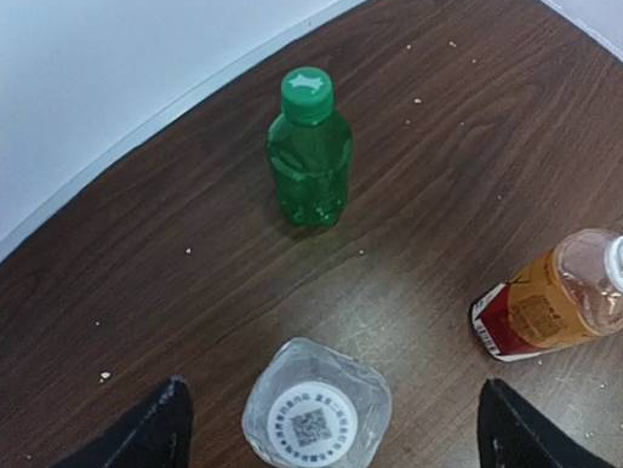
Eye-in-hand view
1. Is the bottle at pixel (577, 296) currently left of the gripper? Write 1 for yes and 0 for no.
0
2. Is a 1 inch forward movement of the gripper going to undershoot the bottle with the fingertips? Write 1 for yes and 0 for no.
1
